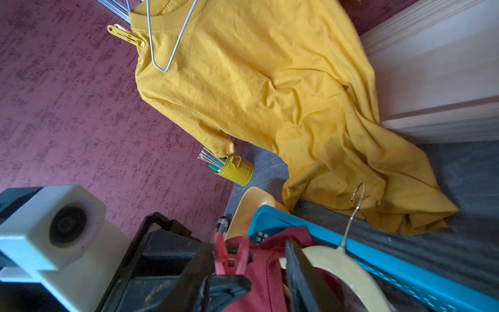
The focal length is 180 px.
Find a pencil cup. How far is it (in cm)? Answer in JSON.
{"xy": [238, 169], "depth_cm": 61.4}
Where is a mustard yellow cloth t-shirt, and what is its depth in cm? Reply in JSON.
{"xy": [269, 77], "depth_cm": 38.5}
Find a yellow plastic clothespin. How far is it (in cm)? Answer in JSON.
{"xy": [115, 29], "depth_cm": 30.2}
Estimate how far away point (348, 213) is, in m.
0.31
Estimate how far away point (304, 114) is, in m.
0.41
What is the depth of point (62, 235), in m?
0.09
